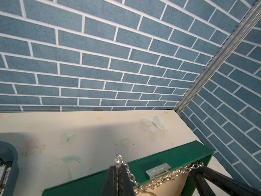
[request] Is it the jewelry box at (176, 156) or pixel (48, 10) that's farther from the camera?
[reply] pixel (48, 10)
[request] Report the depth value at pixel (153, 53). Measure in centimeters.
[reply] around 41.0 cm
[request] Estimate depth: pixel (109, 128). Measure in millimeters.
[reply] around 406 mm
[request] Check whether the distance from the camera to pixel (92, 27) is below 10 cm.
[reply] no
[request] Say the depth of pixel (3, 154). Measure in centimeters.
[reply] around 20.3 cm
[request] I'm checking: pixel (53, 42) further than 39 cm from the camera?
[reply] no
